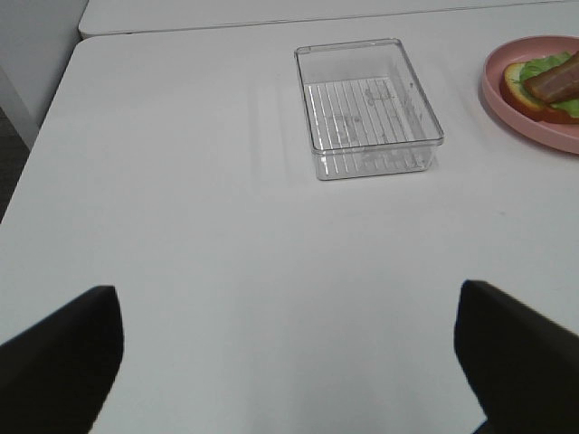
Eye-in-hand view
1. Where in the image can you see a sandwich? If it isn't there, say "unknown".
(543, 86)
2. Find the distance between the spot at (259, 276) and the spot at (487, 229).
8.8 inches
